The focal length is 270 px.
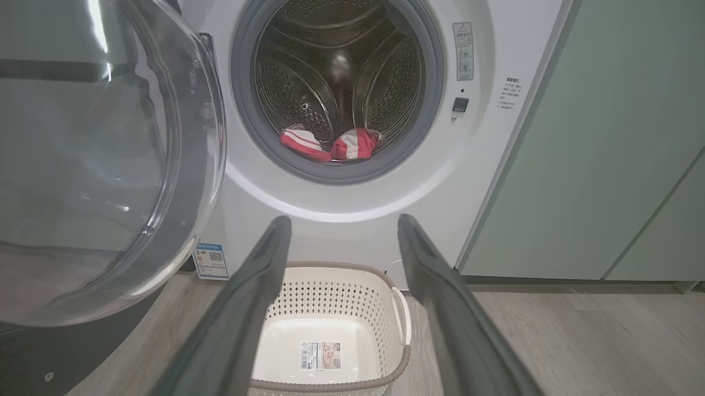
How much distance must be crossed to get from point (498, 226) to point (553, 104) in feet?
0.88

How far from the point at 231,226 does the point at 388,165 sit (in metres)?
0.35

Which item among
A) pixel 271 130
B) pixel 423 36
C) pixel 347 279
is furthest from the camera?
pixel 347 279

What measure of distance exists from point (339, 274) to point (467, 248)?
31.8 centimetres

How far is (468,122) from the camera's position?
1.561 ft

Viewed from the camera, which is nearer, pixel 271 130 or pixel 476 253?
pixel 271 130

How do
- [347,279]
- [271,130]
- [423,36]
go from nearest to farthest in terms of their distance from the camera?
[423,36] → [271,130] → [347,279]

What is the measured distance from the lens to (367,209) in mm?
574

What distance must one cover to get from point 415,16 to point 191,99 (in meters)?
0.33

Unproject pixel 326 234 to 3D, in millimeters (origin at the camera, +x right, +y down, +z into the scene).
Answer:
(-57, 56, 589)

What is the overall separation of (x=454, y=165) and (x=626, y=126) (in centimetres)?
33.4

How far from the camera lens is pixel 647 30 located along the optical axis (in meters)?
0.39

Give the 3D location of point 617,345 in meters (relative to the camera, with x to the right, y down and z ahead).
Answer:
(0.693, 0.360, 0.670)

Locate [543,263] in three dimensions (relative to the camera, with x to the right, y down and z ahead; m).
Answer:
(0.489, 0.140, 0.684)

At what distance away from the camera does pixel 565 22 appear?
1.274 feet

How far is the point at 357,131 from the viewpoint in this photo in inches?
22.81

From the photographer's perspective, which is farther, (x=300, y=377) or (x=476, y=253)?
(x=476, y=253)

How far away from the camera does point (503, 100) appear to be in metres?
0.44

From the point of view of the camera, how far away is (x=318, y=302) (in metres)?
0.63

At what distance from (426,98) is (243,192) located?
37.7cm

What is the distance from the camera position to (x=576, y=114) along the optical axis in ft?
1.54

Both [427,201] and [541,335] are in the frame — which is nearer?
[427,201]

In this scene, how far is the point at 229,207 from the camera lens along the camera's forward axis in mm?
547
